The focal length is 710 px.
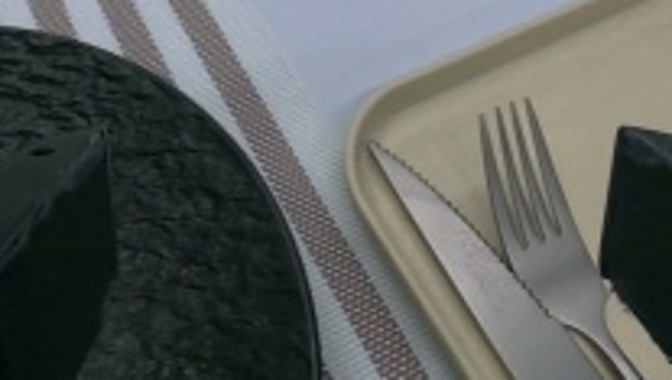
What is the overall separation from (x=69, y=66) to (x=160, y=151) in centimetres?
4.1

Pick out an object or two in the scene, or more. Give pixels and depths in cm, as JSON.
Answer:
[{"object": "fork", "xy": [524, 183], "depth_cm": 22.4}, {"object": "knife", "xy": [475, 280], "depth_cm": 20.7}]

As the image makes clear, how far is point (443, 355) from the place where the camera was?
7.76 inches

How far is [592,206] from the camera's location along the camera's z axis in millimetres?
223

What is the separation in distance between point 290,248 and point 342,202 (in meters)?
0.038

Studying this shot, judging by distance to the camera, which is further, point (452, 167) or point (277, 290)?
point (452, 167)

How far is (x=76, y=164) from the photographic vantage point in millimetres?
91

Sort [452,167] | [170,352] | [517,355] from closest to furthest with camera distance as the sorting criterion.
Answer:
[170,352] < [517,355] < [452,167]

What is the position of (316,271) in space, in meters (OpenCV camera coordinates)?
(-0.006, 0.023, 0.205)

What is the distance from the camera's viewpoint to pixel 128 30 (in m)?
0.241

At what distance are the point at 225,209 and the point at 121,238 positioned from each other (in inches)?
1.14

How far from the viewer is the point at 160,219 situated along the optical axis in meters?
0.189

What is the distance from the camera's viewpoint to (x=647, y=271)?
0.300 ft

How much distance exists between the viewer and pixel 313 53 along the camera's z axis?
0.800 ft

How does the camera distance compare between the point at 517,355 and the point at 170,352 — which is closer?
the point at 170,352

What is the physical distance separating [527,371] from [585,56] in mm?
116

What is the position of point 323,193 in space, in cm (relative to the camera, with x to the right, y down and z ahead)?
(-0.4, 0.1, 21.7)

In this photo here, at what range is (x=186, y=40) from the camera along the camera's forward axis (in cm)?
24.2
